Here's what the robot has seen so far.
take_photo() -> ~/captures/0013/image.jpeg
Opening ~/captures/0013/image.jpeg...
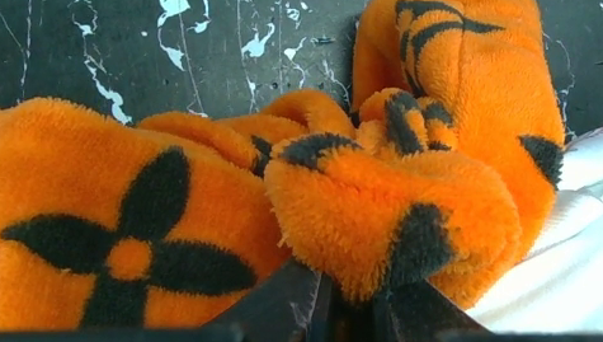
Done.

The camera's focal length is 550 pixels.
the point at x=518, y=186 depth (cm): 14
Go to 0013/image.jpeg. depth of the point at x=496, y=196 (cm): 10
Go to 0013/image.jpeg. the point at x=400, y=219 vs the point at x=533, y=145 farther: point at x=533, y=145
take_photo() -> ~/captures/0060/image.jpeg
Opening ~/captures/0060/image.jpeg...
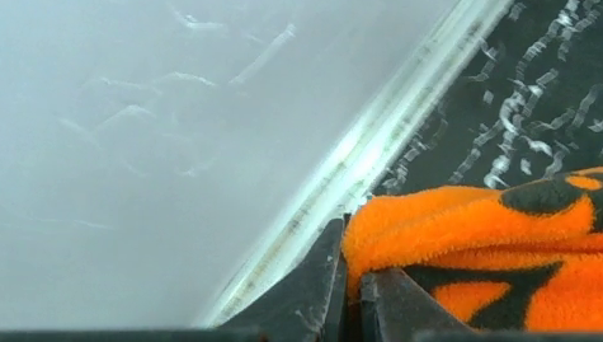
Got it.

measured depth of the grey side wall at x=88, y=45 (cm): 26
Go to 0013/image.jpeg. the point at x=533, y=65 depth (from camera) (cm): 16
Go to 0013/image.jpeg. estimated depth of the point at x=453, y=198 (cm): 10
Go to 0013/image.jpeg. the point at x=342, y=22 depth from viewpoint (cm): 29
